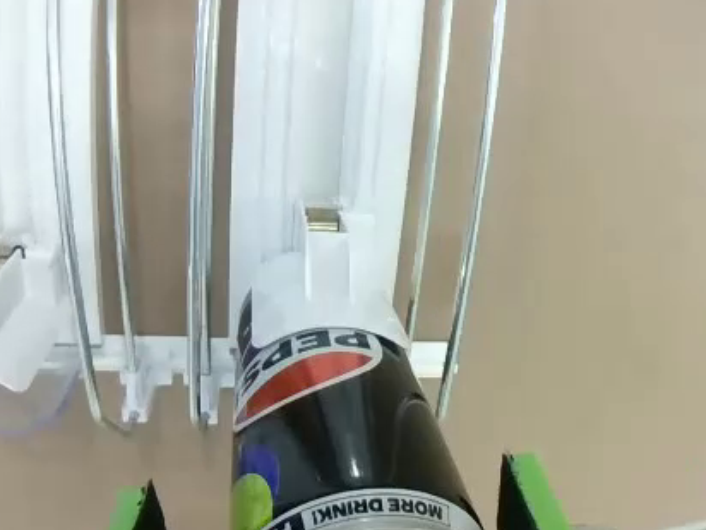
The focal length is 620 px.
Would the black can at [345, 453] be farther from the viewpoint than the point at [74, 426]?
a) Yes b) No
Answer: b
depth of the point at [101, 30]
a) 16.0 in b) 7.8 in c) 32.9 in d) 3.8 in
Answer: b
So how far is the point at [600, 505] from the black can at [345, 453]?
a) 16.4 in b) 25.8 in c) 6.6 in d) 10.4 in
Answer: d
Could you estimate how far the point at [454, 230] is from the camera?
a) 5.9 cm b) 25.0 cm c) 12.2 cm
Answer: b
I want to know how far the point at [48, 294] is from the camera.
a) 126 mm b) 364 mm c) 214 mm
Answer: c
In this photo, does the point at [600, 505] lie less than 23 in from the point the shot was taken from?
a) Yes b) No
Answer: a
